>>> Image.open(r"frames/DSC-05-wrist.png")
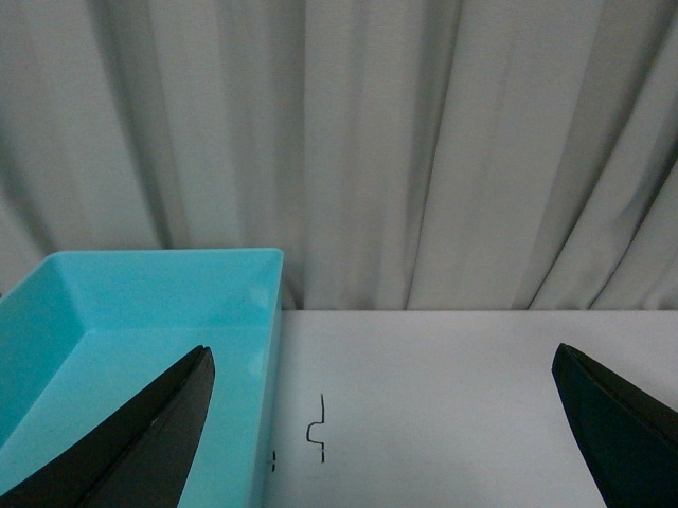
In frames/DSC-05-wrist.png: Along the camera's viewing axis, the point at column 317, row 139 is 39.8 centimetres out.
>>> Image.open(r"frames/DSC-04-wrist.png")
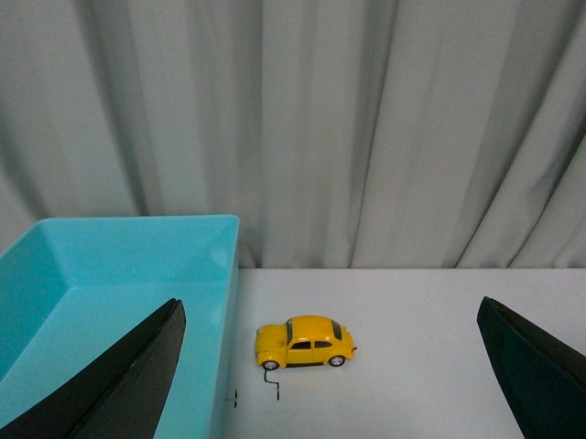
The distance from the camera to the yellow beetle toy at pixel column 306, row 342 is 37.2 centimetres.
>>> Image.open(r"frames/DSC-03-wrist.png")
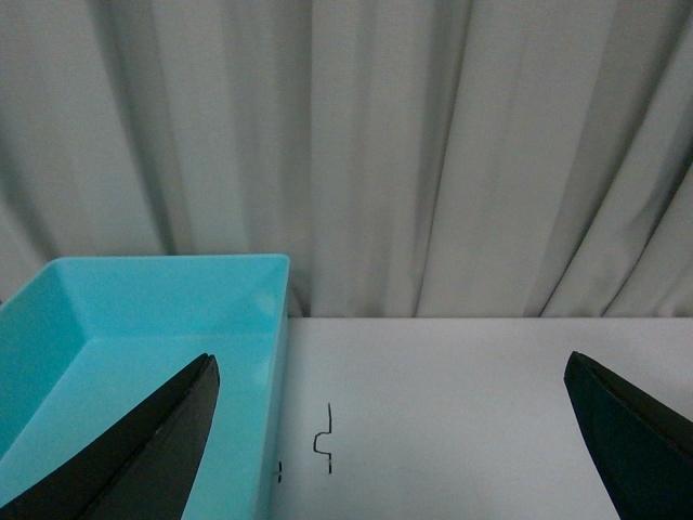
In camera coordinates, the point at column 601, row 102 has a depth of 39.5 centimetres.
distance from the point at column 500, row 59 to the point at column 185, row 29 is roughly 25.8 centimetres
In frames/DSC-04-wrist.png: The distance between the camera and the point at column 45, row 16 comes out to 33.6 centimetres.
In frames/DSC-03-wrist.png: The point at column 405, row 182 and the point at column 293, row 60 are 15.1 centimetres apart.
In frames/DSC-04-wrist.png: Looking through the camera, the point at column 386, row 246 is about 50.4 centimetres away.
